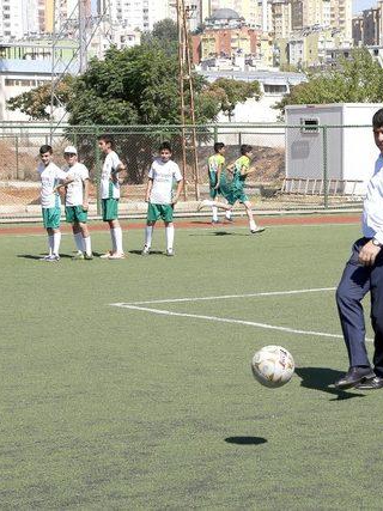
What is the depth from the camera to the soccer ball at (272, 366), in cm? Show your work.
Edge pixels: (250, 366), (295, 366)
True span across the line of sight ≈ 28.6 cm
Apparent span = 295 − 250 = 45 px
Focal length ≈ 1300 px
Depth = focal length × true span ÷ apparent span = 1300 × 28.6 ÷ 45 = 826.2 cm
